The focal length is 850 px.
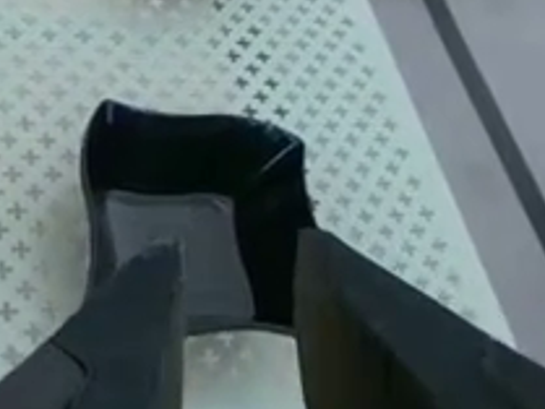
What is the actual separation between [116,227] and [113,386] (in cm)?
25.2

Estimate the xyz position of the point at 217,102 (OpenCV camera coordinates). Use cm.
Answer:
(-2.6, -4.6, 38.2)

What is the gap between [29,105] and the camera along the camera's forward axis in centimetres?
33.8

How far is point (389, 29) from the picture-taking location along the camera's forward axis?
2048 mm

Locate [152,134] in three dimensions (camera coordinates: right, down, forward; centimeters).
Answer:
(-4.6, -2.7, 31.7)

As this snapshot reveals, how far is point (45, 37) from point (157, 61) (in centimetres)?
5.2

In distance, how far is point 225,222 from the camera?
13.41 inches

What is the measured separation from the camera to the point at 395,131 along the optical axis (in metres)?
0.42

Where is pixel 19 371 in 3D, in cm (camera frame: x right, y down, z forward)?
(-2.1, 1.3, 6.7)

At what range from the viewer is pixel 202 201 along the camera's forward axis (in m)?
0.34

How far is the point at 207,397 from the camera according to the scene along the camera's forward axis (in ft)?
1.02

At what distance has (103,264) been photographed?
0.930 ft

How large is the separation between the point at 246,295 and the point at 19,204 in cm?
9.3

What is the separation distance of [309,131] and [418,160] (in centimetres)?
5.6

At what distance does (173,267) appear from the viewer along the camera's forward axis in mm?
93

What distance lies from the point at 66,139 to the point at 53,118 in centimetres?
1.1

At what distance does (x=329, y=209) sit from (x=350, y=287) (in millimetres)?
288

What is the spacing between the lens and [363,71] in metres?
0.43
